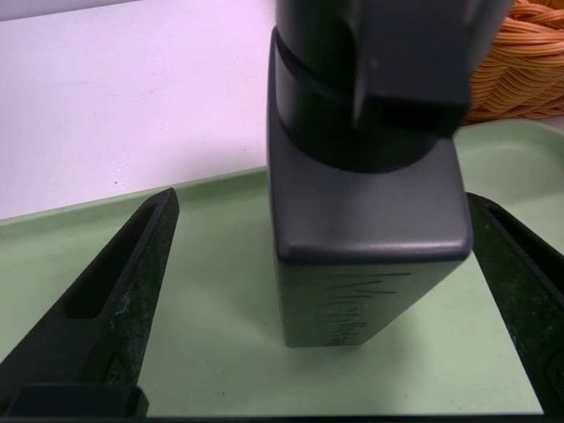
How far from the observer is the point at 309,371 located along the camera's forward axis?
0.480 ft

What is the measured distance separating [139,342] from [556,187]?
19.8 cm

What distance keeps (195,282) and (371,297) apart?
4.01 inches

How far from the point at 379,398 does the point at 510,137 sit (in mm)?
146

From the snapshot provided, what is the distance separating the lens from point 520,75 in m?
0.145

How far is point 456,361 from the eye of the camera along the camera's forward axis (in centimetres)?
14.6

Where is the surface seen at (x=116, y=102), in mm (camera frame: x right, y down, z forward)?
(-96, -63, 220)

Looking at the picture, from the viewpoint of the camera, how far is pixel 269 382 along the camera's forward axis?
0.476 ft

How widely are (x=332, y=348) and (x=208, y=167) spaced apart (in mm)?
107

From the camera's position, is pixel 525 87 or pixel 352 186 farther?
pixel 525 87

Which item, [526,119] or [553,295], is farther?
[526,119]

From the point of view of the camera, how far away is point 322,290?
7.6cm

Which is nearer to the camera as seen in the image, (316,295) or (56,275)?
(316,295)

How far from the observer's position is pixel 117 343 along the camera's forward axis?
0.253 feet

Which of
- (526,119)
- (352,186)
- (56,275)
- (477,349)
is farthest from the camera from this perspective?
(526,119)

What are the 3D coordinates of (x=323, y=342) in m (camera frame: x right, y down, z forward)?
(0.015, 0.048, 0.137)

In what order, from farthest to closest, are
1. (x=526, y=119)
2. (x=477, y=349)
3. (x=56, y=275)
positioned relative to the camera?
(x=526, y=119) > (x=56, y=275) > (x=477, y=349)

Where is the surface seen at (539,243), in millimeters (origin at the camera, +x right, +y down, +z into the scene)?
(64, 8, 91)

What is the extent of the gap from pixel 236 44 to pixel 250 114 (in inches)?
2.37

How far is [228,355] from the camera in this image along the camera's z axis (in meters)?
0.150

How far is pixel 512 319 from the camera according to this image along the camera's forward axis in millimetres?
93

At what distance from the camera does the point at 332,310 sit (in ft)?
0.302

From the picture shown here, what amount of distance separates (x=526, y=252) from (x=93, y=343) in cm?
9.9
